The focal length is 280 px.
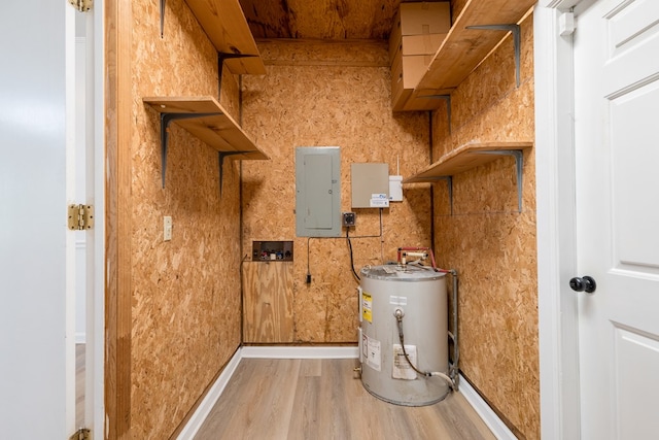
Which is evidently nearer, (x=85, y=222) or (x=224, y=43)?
(x=85, y=222)

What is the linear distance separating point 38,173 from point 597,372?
2277mm

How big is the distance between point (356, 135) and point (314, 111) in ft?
1.51

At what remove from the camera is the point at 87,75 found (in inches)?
41.4

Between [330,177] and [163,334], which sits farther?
[330,177]

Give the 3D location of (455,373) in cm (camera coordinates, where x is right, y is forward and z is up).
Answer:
(94, 208, -114)

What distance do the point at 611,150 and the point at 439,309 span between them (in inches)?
52.0

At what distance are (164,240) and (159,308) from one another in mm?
332

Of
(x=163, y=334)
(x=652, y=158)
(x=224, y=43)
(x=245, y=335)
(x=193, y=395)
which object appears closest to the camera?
(x=652, y=158)

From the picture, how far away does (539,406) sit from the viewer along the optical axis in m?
1.30

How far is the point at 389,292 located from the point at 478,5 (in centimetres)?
164

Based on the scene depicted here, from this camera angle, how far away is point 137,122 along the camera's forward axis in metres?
1.21

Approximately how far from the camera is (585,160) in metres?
1.14

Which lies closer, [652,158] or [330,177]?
[652,158]

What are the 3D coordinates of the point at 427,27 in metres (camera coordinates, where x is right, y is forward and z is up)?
(0.78, 2.22, 1.53)

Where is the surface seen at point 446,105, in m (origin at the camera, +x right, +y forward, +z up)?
(0.96, 2.29, 0.94)

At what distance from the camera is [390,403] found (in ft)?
6.27

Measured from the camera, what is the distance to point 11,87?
106 cm

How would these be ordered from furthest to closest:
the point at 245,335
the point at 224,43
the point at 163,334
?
the point at 245,335 > the point at 224,43 > the point at 163,334

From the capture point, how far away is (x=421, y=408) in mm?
1872

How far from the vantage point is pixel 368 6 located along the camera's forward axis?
2.27 m

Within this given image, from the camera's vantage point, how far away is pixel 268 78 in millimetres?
2650

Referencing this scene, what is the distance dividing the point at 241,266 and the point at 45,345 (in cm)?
159
